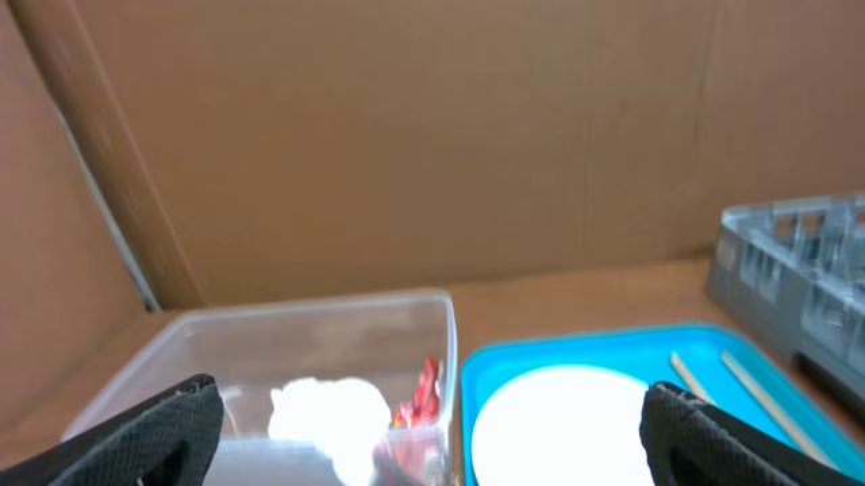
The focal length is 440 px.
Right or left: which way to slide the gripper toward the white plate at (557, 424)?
right
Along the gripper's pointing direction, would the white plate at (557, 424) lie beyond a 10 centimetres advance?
Yes
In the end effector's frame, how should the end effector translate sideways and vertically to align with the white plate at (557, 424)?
Right 11.5 centimetres, down 25.7 centimetres
